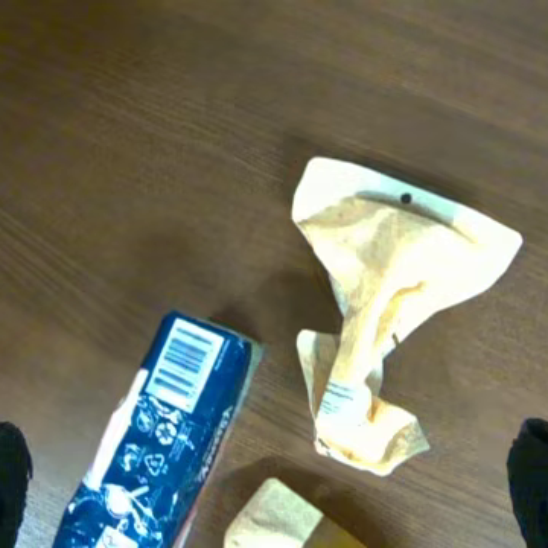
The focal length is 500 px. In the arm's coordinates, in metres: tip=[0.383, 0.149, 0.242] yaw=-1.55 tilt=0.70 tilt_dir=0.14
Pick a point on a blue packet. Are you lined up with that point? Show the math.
Blue packet: pixel (133, 503)
Going straight down, the gripper lands at: (314, 412)
Gap right in the picture: about -0.099 m
Gap up in the picture: about -0.050 m
Picture right, in the arm's axes = (cos(yaw), sin(yaw)) = (cos(-1.55), sin(-1.55)) = (0.021, -1.000)
Picture up, in the arm's axes = (-sin(yaw), cos(yaw)) = (1.000, 0.021)
Move = gap right * picture right + gap up * picture up = -0.099 * (0.021, -1.000) + (-0.050) * (1.000, 0.021) = (-0.052, 0.098) m
New position = tip + move = (0.383, 0.149) + (-0.052, 0.098) = (0.331, 0.247) m
Distance to move = sqrt((-0.052)^2 + 0.098^2) = 0.111 m
Lined up (within 0.02 m)? 0.111 >= 0.02, so no
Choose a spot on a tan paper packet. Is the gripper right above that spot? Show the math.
Tan paper packet: pixel (413, 251)
Going straight down, the gripper lands at: (314, 412)
Gap right in the picture: about 0.060 m
Gap up in the picture: about 0.096 m
Picture right, in the arm's axes = (cos(yaw), sin(yaw)) = (cos(-1.55), sin(-1.55)) = (0.021, -1.000)
Picture up, in the arm's axes = (-sin(yaw), cos(yaw)) = (1.000, 0.021)
Move = gap right * picture right + gap up * picture up = 0.060 * (0.021, -1.000) + 0.096 * (1.000, 0.021) = (0.097, -0.058) m
New position = tip + move = (0.383, 0.149) + (0.097, -0.058) = (0.480, 0.091) m
Distance to move = sqrt(0.097^2 + (-0.058)^2) = 0.113 m
Lined up (within 0.02 m)? 0.113 >= 0.02, so no
